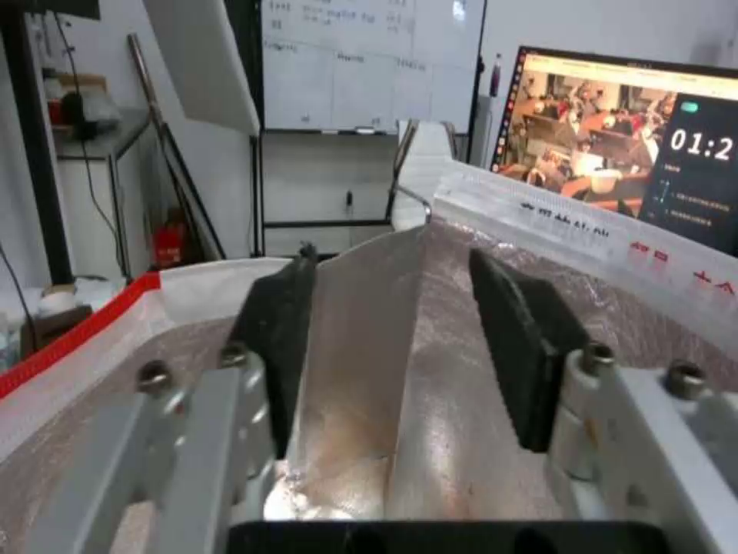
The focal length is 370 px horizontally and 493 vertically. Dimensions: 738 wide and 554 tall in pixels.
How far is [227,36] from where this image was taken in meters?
1.324

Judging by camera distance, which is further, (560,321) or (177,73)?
(177,73)

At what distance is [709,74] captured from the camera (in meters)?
0.916

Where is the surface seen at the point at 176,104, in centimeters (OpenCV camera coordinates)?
(-126.3, -84.0, 243.5)

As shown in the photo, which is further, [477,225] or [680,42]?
[680,42]

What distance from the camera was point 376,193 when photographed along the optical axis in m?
3.154

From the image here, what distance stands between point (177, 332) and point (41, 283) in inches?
50.01

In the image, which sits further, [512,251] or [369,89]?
[369,89]

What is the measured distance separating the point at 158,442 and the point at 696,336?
239 millimetres

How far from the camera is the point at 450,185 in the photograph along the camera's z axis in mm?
274

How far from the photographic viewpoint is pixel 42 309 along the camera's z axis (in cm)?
92.9

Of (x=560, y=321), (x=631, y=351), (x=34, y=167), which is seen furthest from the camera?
(x=34, y=167)

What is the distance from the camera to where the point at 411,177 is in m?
2.360

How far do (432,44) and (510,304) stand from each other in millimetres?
2984

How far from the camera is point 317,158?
9.436 ft

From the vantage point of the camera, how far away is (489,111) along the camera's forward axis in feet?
10.067

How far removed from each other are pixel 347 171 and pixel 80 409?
2903 millimetres

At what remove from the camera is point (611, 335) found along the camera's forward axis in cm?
22.8

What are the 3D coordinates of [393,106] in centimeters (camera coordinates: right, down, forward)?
(17.7, -94.2, 278.4)

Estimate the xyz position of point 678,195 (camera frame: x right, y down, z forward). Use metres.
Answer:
(0.810, -0.156, 0.969)

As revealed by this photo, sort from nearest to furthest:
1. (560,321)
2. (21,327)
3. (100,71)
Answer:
(560,321)
(21,327)
(100,71)

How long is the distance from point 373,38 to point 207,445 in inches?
110.84

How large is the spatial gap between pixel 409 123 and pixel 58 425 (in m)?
2.300
